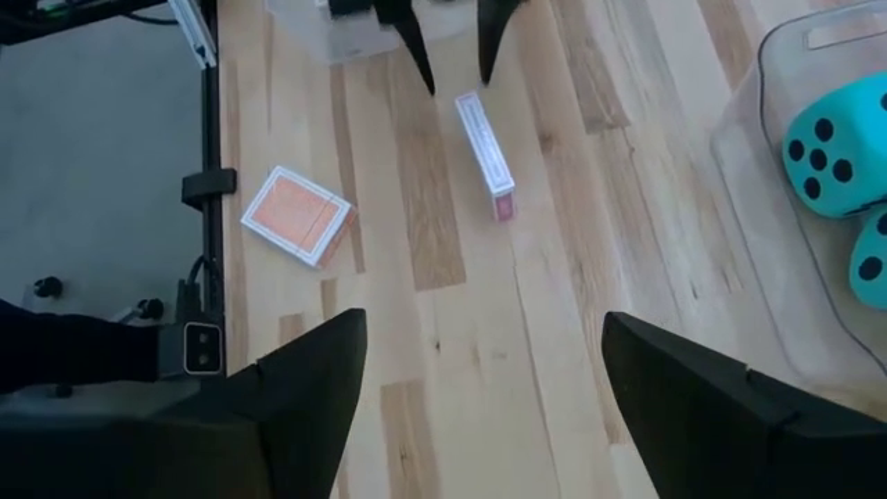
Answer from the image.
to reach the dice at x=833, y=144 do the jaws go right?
yes
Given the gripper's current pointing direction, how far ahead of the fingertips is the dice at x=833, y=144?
22.8 cm
